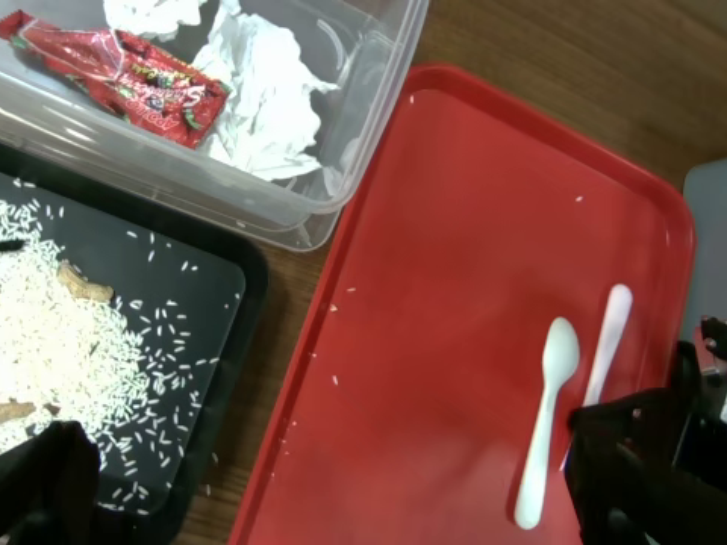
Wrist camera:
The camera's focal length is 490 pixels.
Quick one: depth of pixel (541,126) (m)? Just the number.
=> 0.403
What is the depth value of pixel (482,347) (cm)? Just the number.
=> 37.4
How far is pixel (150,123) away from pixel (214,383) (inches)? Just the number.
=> 6.5
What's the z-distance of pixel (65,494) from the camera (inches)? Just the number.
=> 3.3
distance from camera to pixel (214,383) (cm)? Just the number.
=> 30.4
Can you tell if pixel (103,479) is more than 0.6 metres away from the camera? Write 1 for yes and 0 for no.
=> 0
